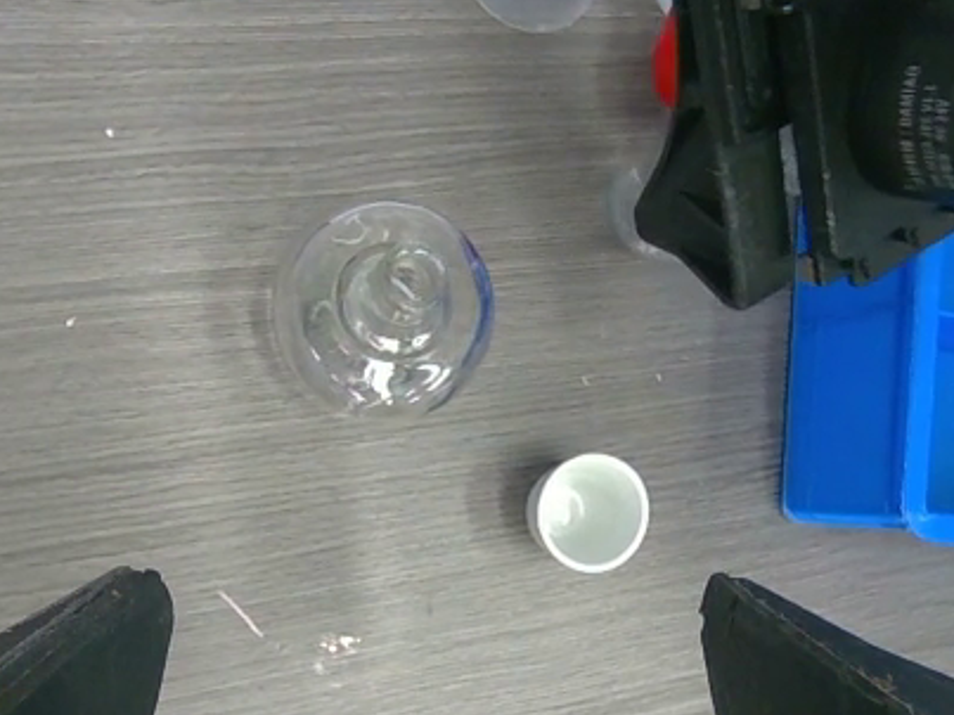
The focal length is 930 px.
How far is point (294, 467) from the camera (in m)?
0.361
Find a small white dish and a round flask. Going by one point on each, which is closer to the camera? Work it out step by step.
Small white dish: pixel (590, 510), depth ≈ 36.6 cm
Round flask: pixel (382, 311), depth ≈ 30.9 cm
Compare the depths: 30.9 < 36.6
Closer to the camera: round flask
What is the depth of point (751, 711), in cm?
12.6
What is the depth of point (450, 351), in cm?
32.7
